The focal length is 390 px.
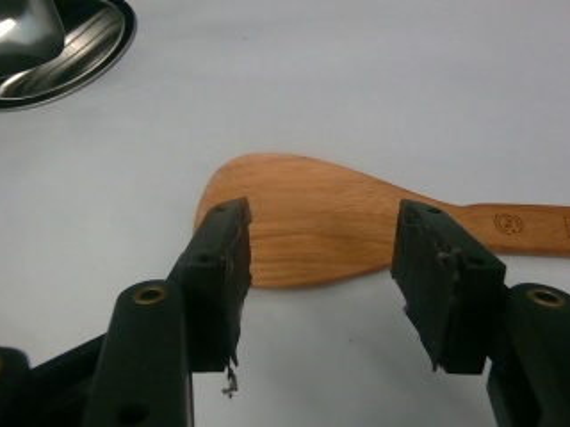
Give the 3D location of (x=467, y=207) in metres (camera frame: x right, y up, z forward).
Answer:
(0.086, 0.003, 0.183)

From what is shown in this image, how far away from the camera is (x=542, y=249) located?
169mm

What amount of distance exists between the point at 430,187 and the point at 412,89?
2.89 inches

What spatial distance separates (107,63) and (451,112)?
24.1cm

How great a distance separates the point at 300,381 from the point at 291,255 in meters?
0.054

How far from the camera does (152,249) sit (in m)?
0.199

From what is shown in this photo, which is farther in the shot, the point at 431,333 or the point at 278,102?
the point at 278,102

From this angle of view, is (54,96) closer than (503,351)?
No

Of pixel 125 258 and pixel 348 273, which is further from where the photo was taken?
pixel 125 258

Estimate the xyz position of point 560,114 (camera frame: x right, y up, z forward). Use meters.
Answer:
(0.154, 0.055, 0.215)

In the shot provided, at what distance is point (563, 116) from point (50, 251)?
290 mm

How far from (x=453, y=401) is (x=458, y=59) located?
0.664ft

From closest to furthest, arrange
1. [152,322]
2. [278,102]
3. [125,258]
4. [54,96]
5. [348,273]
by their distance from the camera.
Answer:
[152,322], [348,273], [125,258], [278,102], [54,96]

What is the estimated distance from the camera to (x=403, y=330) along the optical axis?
6.47 inches

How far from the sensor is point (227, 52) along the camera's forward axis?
0.277 m

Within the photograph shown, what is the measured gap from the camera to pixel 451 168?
0.204 metres

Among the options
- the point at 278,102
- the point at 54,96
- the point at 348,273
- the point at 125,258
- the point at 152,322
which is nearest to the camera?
the point at 152,322

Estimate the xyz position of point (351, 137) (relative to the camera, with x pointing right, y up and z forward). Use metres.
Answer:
(0.038, 0.044, 0.223)

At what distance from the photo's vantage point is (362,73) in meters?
0.249

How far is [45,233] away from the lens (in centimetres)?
21.2

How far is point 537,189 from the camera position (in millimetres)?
192

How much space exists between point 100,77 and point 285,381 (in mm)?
246

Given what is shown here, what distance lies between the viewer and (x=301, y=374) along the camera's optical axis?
0.160 m
